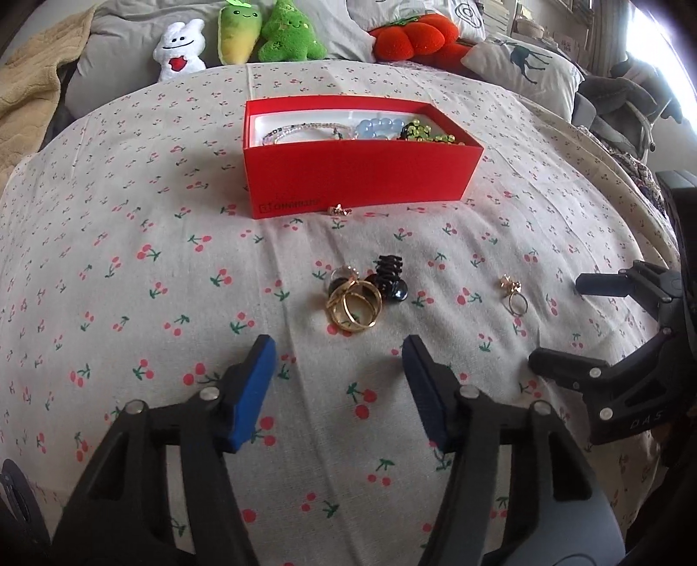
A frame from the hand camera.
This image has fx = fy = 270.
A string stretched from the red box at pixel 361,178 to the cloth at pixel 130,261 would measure 16.5 centimeters.
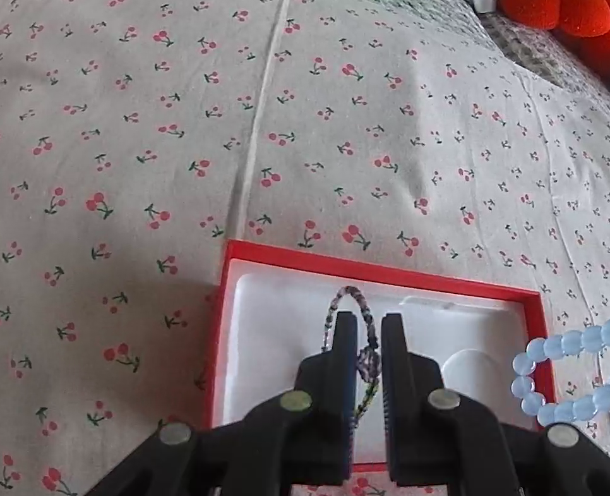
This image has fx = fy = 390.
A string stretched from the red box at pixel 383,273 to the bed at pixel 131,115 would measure 19.7 centimeters.
